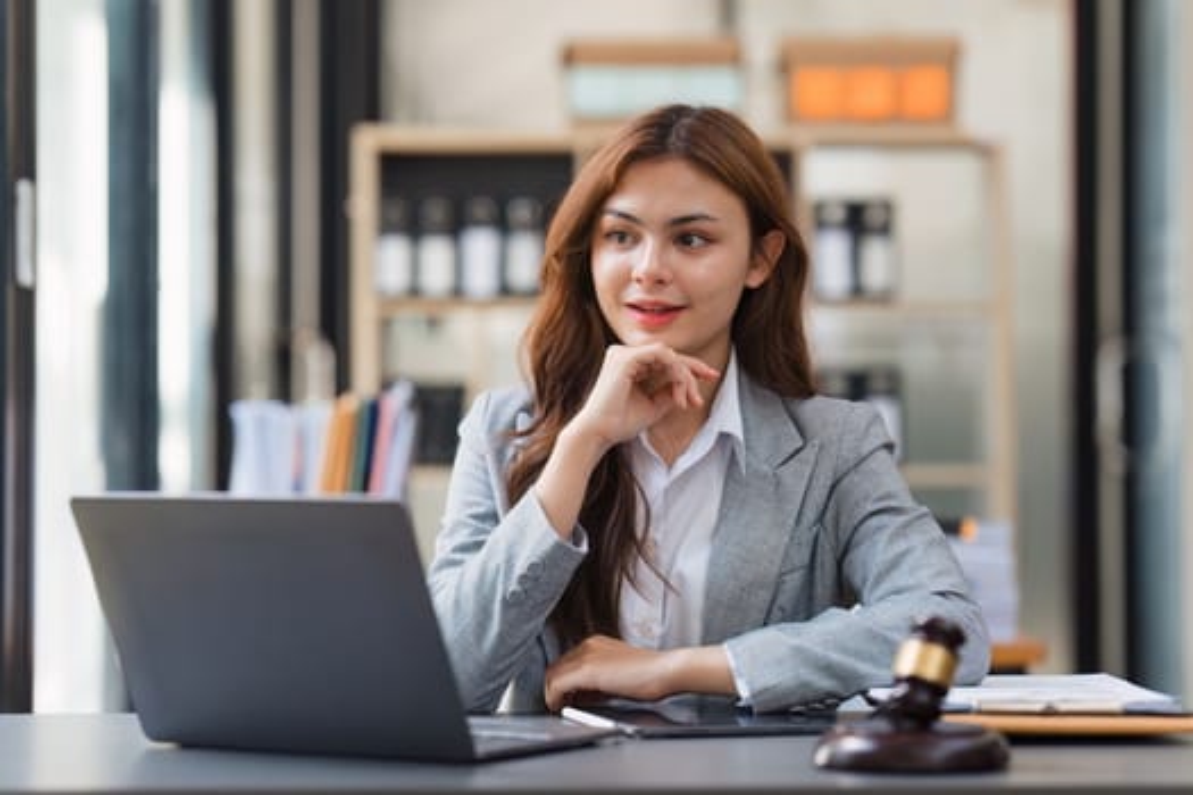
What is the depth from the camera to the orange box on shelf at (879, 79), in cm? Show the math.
Opposite edges: (784, 79), (954, 79)
Real size across the line of sight ~ 26.2 cm
Size in pixels = 954 - 784 = 170 px
Focal length ~ 3230 px
Depth = focal length * real size / size in pixels = 3230 * 26.2 / 170 = 497.8 cm
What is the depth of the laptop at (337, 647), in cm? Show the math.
Opposite edges: (141, 722), (608, 732)
Real size across the line of sight ~ 26.0 cm
Size in pixels = sqrt((608 - 141)**2 + (732 - 722)**2) = 467 px
Depth = focal length * real size / size in pixels = 3230 * 26.0 / 467 = 179.8 cm
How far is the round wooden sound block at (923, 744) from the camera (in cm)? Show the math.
Opposite edges: (816, 746), (1008, 746)
Real size across the line of sight ~ 10.1 cm
Size in pixels = 1008 - 816 = 192 px
Depth = focal length * real size / size in pixels = 3230 * 10.1 / 192 = 169.9 cm
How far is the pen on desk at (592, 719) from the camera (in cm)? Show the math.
Opposite edges: (560, 710), (633, 732)
Real size across the line of sight ~ 4.6 cm
Size in pixels = sqrt((633 - 560)**2 + (732 - 710)**2) = 76 px
Depth = focal length * real size / size in pixels = 3230 * 4.6 / 76 = 195.5 cm
